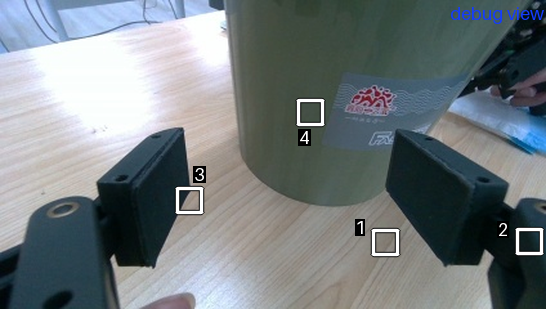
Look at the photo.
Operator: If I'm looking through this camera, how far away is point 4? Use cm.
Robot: 16.9 cm
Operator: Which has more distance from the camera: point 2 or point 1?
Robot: point 1
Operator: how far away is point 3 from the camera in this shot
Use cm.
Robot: 22.8 cm
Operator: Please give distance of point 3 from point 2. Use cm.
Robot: 21.0 cm
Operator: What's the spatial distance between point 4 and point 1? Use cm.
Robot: 12.3 cm
